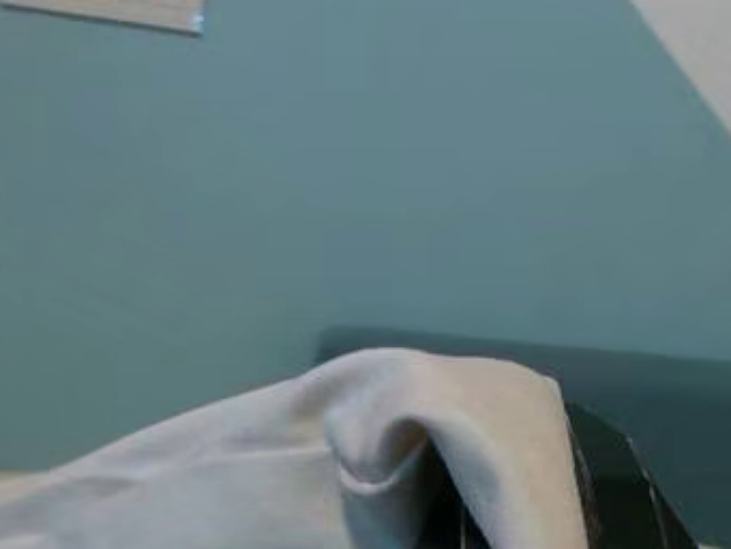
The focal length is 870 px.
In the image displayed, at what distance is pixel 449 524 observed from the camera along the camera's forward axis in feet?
0.270

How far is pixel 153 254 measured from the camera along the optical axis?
2.885ft

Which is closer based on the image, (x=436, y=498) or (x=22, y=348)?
(x=436, y=498)

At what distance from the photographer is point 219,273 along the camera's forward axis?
0.876 meters

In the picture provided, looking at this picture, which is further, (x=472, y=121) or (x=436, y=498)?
(x=472, y=121)

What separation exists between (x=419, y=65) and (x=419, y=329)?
25.8 cm

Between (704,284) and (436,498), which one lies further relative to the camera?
(704,284)

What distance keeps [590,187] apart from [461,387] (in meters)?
0.798

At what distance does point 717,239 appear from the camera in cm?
84.8

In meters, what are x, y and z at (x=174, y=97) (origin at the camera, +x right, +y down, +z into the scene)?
(-0.179, -0.169, 0.867)

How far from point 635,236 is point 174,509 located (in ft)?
2.642

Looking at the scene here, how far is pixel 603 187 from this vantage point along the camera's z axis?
0.848 meters

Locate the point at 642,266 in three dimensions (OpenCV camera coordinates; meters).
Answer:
(0.281, -0.008, 0.852)

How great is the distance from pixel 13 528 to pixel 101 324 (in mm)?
790

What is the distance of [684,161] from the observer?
842 mm

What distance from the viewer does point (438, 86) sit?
85.0 cm

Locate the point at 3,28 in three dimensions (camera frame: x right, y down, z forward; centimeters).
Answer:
(-33.4, -22.8, 86.4)

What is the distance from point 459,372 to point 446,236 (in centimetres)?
77.3

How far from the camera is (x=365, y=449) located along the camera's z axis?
8.9 centimetres

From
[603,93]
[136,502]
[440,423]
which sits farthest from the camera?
[603,93]

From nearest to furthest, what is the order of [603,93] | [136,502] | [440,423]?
[440,423]
[136,502]
[603,93]

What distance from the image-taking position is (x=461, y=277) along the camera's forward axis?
0.859 meters

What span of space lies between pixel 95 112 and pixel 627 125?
1.693 ft
